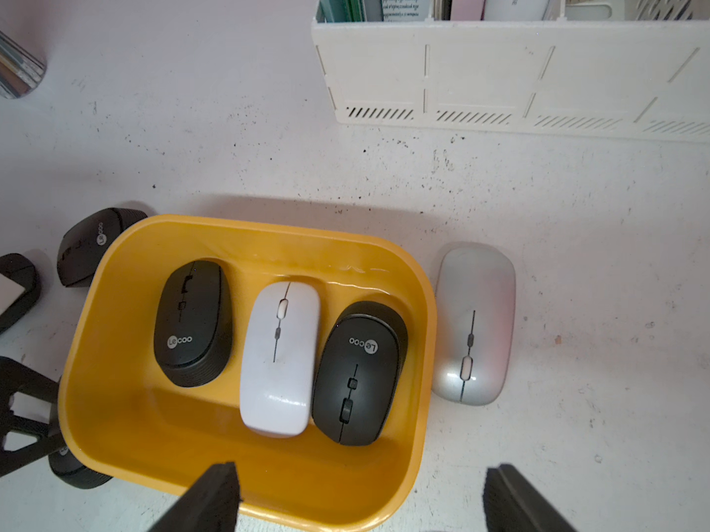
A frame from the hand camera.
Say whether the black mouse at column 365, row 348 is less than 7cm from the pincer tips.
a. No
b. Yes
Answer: a.
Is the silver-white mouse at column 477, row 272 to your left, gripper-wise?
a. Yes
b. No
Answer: b.
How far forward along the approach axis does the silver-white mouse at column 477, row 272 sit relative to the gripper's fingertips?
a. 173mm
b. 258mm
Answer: a.
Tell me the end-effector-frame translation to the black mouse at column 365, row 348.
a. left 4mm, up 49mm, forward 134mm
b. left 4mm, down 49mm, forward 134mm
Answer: b.
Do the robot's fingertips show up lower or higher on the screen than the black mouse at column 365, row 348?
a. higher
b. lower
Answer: b.
